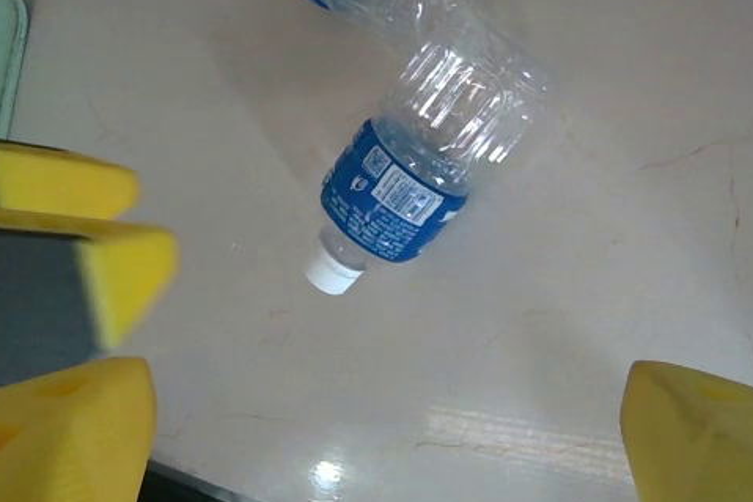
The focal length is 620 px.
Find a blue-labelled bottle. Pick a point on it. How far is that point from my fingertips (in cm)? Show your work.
Where the fingertips would meet: pixel (389, 391), depth ≈ 9.4 cm
Blue-labelled bottle: pixel (466, 99), depth ≈ 28.2 cm
Forward = object depth − fingertip depth = 28.2 − 9.4 = 18.8 cm
Right of the fingertips ≈ 3.8 cm
Down from the fingertips ≈ -6.6 cm
Total distance = √(forward² + right² + down²) = √(18.8² + 3.8² + (-6.6)²) = 20.3 cm
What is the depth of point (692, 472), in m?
0.075
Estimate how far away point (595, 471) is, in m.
0.290
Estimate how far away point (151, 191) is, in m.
0.470
